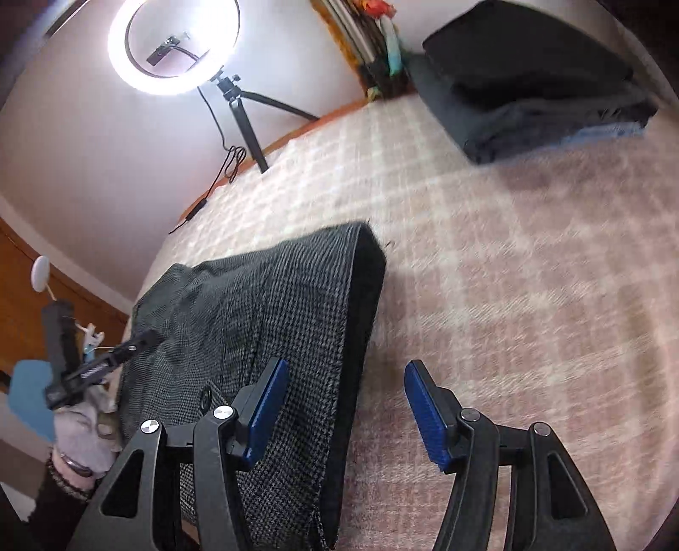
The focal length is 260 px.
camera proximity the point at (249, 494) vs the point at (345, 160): point at (249, 494)
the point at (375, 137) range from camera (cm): 26.5
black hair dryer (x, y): No black hair dryer in this image.
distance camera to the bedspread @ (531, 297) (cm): 10.9
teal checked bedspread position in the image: Not visible.
